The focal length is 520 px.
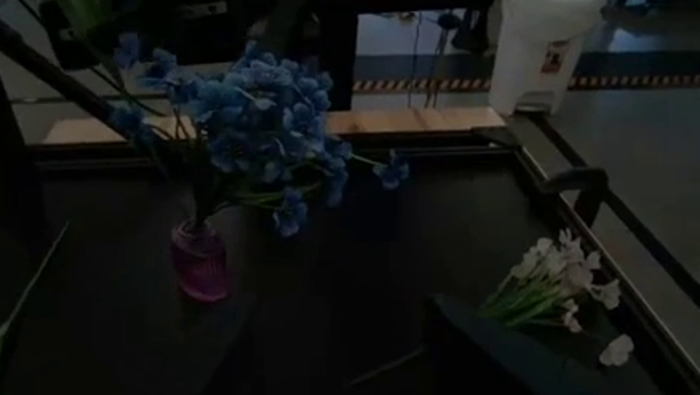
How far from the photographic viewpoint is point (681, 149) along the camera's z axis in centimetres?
268.1

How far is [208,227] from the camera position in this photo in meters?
0.53

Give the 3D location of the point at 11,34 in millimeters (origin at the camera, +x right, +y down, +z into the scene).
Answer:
(-412, -200, 598)

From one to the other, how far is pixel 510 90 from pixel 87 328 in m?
2.65

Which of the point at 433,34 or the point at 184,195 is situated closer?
the point at 184,195

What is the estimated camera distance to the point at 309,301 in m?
0.56

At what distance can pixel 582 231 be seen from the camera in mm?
667

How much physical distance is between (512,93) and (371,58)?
0.96 m

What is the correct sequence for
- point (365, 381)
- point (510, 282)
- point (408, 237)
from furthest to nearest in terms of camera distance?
point (408, 237) → point (510, 282) → point (365, 381)

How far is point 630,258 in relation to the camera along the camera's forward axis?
1.99m

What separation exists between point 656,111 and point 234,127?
321.4 centimetres

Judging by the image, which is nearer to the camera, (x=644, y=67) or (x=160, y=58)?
(x=160, y=58)

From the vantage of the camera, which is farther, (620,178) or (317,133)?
(620,178)

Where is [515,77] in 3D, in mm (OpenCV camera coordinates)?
(830, -606, 2765)

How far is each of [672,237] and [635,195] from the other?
10.79 inches

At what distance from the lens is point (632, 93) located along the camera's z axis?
319.6 centimetres

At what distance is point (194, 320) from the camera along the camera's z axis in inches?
20.46

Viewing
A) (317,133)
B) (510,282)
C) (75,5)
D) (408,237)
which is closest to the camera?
(317,133)

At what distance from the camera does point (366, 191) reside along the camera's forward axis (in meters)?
0.73

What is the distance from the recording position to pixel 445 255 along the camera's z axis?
636 mm

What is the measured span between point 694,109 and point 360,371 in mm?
3240

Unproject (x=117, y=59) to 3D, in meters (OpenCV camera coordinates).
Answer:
(-0.178, -0.105, 0.384)

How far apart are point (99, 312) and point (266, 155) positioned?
0.30 m
